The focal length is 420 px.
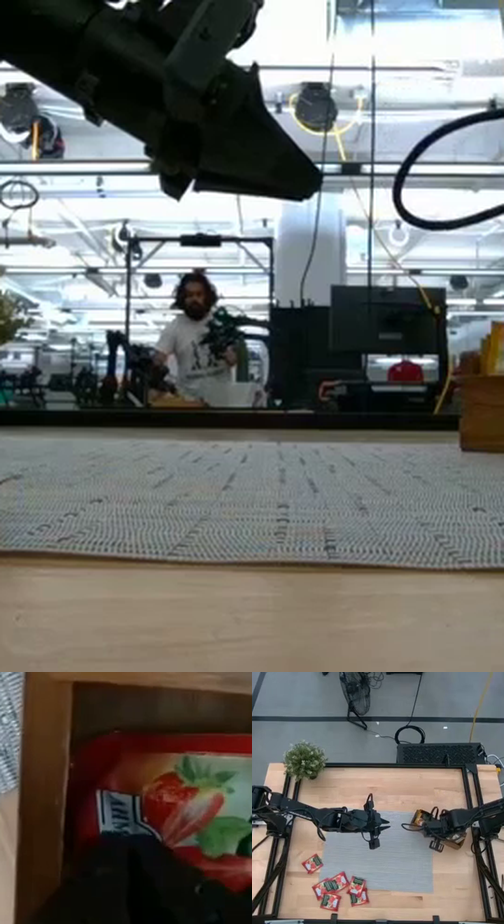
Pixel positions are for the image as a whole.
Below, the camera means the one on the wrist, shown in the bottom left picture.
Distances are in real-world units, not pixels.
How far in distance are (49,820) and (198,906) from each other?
38 mm

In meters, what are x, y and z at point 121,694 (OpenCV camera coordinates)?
(-0.001, -0.026, 0.102)

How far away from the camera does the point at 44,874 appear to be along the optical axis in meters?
0.094

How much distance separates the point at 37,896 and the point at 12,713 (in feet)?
0.147

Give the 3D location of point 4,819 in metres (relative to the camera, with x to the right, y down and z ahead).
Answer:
(-0.033, 0.006, 0.109)

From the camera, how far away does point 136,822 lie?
10.2 centimetres

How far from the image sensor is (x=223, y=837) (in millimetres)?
104

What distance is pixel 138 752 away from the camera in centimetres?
10.0

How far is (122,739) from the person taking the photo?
0.100 meters

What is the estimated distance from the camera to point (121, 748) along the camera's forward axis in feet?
0.328

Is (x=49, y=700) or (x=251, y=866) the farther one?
(x=251, y=866)

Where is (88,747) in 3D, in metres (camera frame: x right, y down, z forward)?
(-0.009, -0.012, 0.100)

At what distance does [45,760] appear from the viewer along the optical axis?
0.086 meters

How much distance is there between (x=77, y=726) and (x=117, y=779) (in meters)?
0.017

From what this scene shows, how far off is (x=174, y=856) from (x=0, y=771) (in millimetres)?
49

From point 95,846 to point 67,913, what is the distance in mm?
30

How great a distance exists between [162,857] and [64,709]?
0.036 m

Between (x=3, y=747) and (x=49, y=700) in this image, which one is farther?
(x=3, y=747)

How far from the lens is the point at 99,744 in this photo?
0.100 metres

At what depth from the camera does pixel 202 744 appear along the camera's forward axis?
10.1cm
